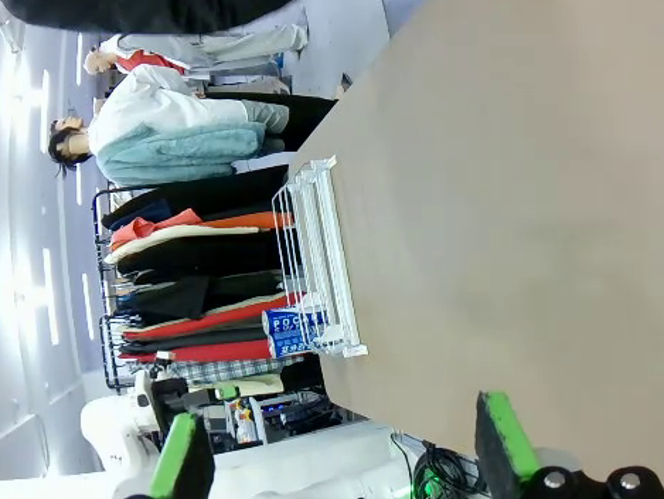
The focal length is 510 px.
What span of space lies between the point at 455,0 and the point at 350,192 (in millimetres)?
507

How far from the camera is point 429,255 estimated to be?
29.21 inches

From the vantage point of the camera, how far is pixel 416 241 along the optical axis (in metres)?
0.78

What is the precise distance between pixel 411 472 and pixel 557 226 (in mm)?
740

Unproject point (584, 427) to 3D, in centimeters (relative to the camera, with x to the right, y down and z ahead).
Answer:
(25.2, 18.1, 45.4)

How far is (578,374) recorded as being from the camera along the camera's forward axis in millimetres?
459

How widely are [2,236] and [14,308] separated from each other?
0.53m

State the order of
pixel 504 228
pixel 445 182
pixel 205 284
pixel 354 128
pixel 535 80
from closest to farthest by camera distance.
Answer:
pixel 535 80, pixel 504 228, pixel 445 182, pixel 354 128, pixel 205 284

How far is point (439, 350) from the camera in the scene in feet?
2.45

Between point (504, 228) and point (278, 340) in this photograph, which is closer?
point (504, 228)

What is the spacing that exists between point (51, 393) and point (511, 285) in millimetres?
4062

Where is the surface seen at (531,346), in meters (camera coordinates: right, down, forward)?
(0.220, 0.108, 0.532)

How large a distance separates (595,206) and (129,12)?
600 mm

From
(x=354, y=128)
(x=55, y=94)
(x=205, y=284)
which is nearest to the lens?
(x=354, y=128)

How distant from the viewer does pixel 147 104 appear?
1.57m

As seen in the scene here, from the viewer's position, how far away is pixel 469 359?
0.66m

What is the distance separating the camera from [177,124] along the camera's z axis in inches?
63.01

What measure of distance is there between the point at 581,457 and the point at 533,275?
7.95 inches

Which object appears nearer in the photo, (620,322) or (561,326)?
(620,322)

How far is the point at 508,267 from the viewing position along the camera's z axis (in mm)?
560

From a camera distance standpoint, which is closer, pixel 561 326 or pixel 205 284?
pixel 561 326

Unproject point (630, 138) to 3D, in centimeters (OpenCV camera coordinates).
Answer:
(24.4, -9.1, 36.4)

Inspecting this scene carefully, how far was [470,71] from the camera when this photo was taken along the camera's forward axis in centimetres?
57.7
